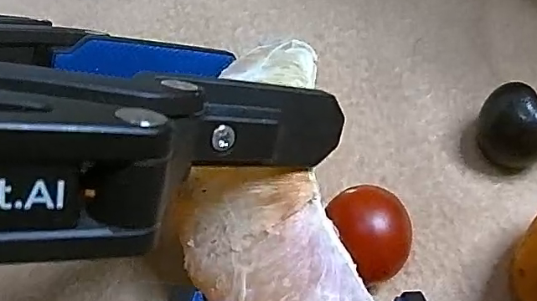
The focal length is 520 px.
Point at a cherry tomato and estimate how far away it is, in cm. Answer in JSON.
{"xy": [371, 231], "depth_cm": 12.2}
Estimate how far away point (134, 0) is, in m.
0.20
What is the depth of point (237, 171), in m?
0.12
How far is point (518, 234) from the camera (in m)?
0.14
